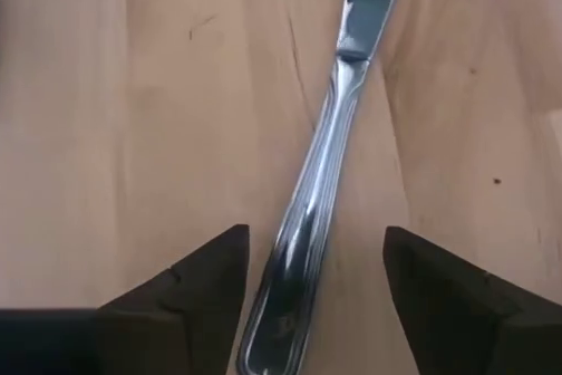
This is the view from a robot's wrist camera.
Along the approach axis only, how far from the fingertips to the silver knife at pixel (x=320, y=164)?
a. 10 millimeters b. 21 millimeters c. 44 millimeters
b. 21 millimeters
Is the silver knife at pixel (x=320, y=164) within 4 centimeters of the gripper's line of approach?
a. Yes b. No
a. Yes
